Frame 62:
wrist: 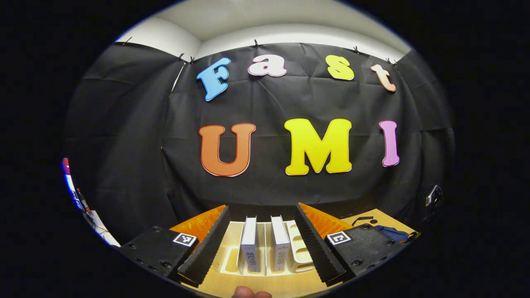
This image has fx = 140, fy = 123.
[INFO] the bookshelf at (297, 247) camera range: 24.9cm.
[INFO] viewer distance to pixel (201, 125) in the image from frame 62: 63.3cm.
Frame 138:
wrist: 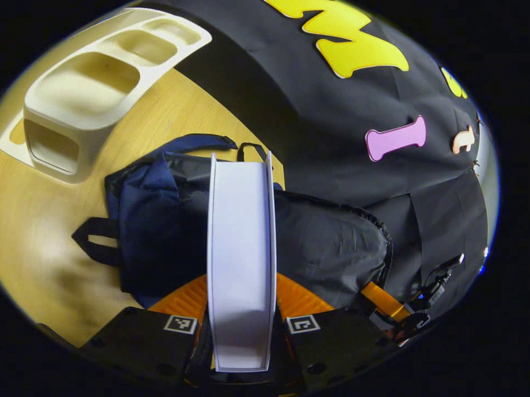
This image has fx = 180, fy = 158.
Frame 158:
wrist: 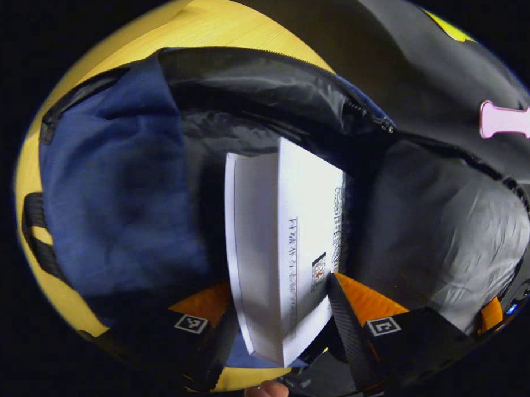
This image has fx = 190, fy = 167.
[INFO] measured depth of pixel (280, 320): 6.7cm.
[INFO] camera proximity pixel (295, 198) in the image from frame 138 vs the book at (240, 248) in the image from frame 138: The book at (240, 248) in the image from frame 138.
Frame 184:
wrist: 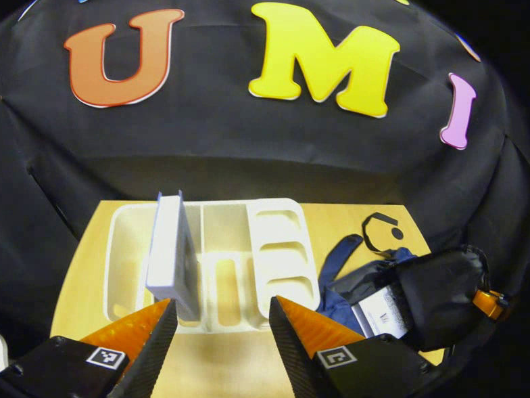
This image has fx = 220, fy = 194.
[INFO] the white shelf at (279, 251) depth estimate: 31.5cm.
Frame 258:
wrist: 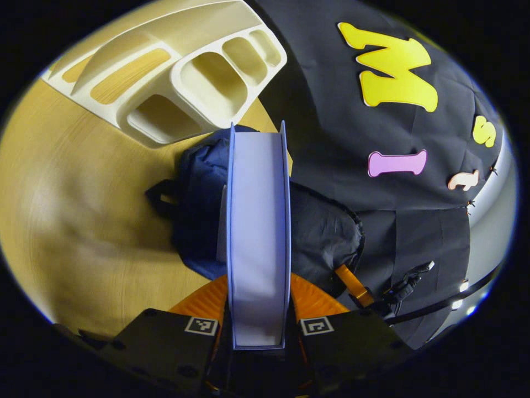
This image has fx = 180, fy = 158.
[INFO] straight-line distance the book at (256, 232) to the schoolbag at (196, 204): 18.7cm.
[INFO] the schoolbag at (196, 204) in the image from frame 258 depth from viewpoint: 25.9cm.
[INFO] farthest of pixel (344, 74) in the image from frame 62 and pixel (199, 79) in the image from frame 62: Pixel (199, 79) in the image from frame 62.
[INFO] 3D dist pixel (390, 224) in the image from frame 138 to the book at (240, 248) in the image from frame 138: 78.3cm.
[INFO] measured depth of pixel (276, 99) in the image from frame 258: 45.8cm.
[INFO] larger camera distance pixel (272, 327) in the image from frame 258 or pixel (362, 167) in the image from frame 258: Pixel (362, 167) in the image from frame 258.
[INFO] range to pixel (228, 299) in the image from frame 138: 8.6cm.
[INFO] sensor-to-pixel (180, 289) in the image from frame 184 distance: 19.7cm.
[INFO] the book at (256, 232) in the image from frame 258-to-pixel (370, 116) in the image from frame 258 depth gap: 31.6cm.
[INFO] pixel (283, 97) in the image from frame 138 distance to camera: 39.6cm.
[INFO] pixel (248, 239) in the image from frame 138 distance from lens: 10.0cm.
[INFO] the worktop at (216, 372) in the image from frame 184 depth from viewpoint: 25.1cm.
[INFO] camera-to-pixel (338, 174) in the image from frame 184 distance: 54.6cm.
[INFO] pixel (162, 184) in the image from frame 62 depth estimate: 58.1cm.
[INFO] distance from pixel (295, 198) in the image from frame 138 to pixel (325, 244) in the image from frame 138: 8.2cm.
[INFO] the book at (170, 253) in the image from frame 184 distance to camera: 20.3cm.
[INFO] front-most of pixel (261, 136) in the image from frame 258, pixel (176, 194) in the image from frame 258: Pixel (261, 136) in the image from frame 258.
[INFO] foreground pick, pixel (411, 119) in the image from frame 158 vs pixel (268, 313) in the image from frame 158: Pixel (268, 313) in the image from frame 158.
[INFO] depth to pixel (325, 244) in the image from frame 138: 20.8cm.
